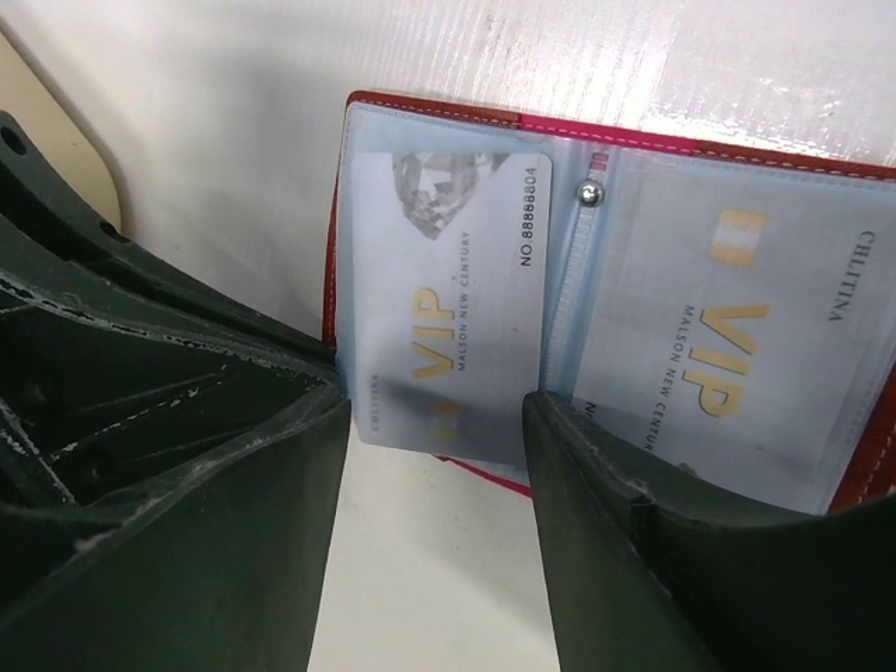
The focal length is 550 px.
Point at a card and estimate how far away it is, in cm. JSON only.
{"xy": [450, 227], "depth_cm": 14.8}
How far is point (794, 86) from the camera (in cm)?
11.2
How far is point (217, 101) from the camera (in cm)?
19.9
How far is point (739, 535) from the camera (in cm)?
4.4
